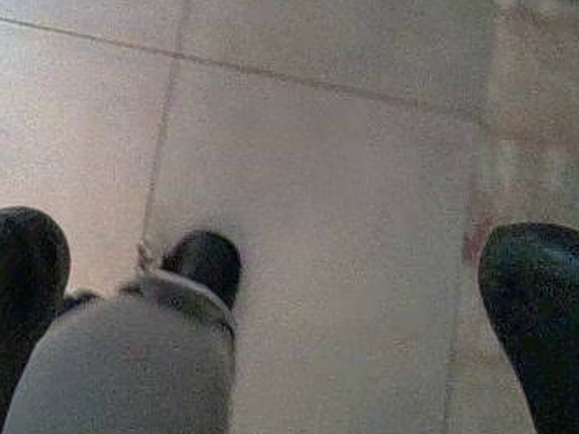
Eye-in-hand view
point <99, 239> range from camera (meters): 0.59
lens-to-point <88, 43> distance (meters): 0.58
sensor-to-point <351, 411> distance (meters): 0.66
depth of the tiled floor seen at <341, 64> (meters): 0.63
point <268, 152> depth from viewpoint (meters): 0.62
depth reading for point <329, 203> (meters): 0.64
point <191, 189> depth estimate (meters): 0.61
